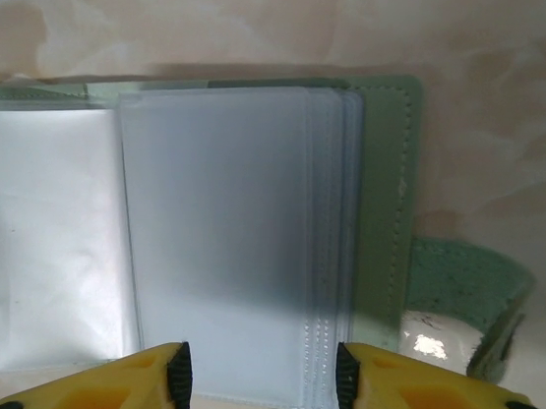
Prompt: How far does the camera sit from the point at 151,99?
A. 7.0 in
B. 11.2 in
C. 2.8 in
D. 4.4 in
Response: D.

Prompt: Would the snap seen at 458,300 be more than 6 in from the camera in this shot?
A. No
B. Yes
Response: A.

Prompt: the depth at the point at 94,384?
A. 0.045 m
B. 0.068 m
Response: B.

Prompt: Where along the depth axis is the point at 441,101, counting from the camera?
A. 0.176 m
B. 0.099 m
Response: B.

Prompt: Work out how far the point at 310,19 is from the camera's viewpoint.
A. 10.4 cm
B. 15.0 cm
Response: A.

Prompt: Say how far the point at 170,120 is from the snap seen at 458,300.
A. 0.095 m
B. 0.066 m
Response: A.

